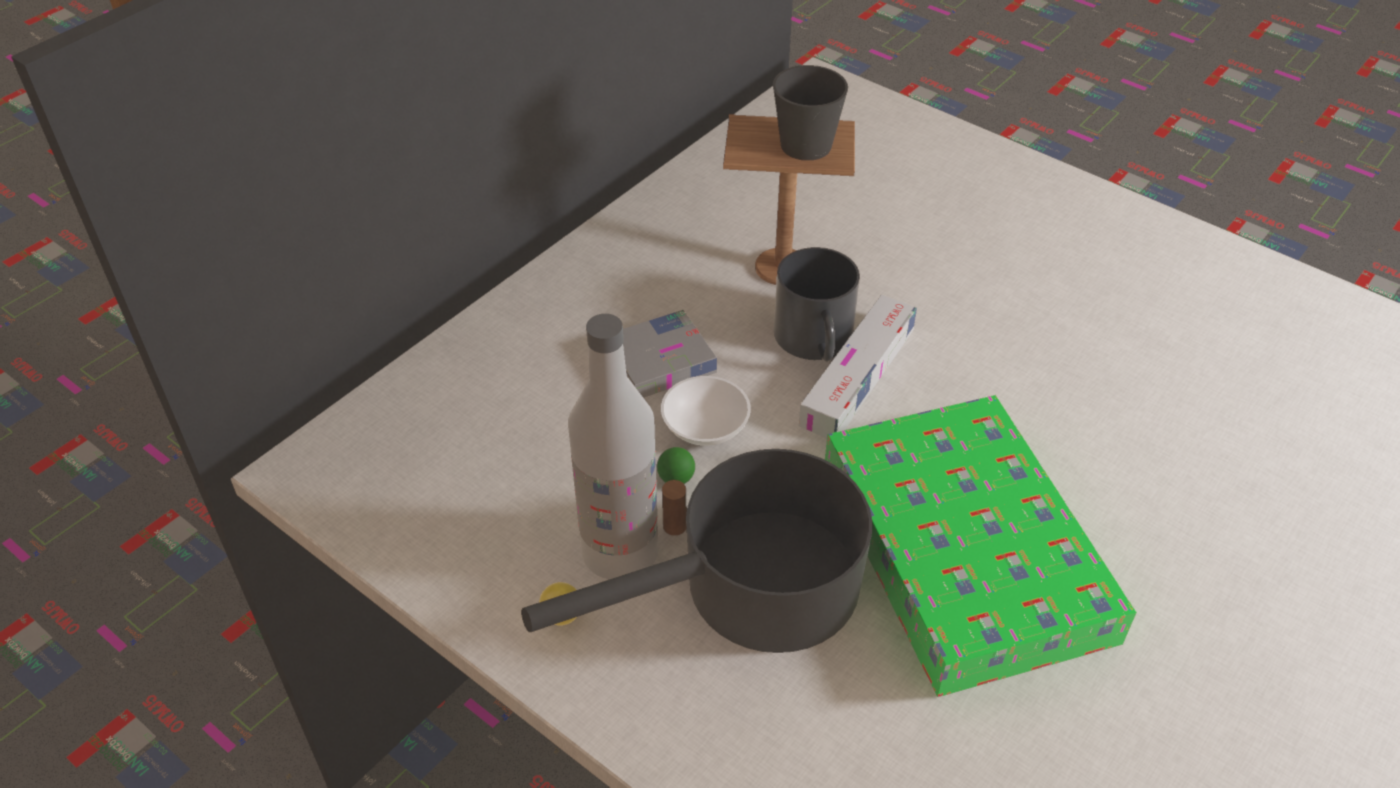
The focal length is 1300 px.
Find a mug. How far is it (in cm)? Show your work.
Location: (815, 318)
Endpoints: (809, 359), (821, 247)
Span in the image = √((821 − 809)² + (359 − 247)²) = 113 px
Actual span ≈ 12.9 cm
Depth = focal length × actual span / span in the image = 1300 × 12.9 / 113 = 148.4 cm
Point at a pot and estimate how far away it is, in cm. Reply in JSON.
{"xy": [759, 546], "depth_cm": 127.7}
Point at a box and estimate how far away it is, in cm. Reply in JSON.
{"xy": [665, 353], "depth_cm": 143.4}
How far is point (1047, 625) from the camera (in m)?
1.155
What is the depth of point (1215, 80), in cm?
322.8
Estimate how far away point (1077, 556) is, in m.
1.207
